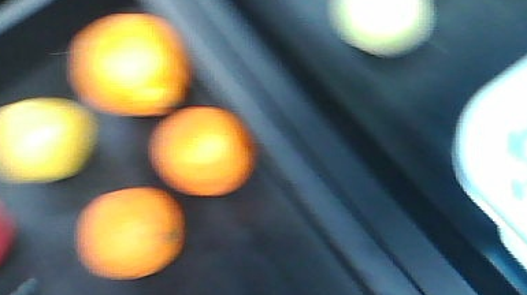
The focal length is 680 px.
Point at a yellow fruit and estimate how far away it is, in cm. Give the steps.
Position in the image: (39, 141)
Edge pixels: (38, 99), (38, 182)
Size in pixels = 182 - 99 = 83 px
Physical size ≈ 7.5 cm
Depth = focal length × physical size / size in pixels = 680 × 7.5 / 83 = 61.4 cm
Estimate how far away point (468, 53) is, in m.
0.600
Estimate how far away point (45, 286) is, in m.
0.602
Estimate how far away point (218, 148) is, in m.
0.551
